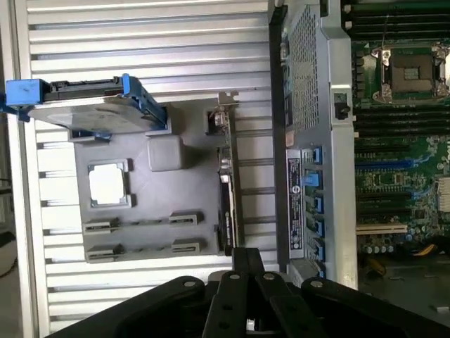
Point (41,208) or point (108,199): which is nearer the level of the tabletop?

point (41,208)

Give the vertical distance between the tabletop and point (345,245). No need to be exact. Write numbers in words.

seven inches

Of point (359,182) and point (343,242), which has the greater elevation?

point (343,242)

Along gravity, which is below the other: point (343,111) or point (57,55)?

point (57,55)

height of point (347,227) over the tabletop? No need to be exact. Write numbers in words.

seven inches

